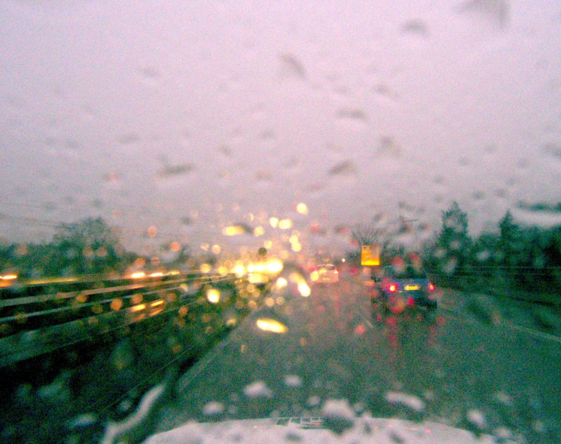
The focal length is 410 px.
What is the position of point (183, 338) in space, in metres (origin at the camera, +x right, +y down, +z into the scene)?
(-1.90, 2.25, 7.97)

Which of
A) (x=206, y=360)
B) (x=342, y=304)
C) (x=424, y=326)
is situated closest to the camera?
(x=206, y=360)

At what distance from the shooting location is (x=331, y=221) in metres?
71.1

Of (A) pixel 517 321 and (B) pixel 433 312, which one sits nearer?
(A) pixel 517 321

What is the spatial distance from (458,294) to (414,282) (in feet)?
4.17

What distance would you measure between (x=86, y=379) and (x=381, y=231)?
67.7m

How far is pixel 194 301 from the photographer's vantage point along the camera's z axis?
10.2 m

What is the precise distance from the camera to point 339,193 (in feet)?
232

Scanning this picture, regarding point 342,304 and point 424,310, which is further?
point 342,304

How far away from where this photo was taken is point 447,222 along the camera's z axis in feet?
37.5

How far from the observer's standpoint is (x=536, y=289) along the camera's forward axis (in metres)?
15.3

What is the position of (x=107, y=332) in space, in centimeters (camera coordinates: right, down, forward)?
(-255, 162, 612)

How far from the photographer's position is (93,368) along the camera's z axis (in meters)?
5.56

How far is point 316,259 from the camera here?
85.5ft

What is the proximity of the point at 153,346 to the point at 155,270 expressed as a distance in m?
25.3

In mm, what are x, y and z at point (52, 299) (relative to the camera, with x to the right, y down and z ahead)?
(-4092, 1389, 7572)

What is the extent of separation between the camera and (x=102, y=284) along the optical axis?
8424mm

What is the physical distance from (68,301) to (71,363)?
335 cm

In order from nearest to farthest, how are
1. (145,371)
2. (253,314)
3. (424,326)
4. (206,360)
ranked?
(145,371) → (206,360) → (424,326) → (253,314)

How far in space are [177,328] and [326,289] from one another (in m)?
17.9

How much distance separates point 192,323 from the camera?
961 cm

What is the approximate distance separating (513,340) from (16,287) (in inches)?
330

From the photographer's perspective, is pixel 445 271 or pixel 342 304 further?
pixel 342 304
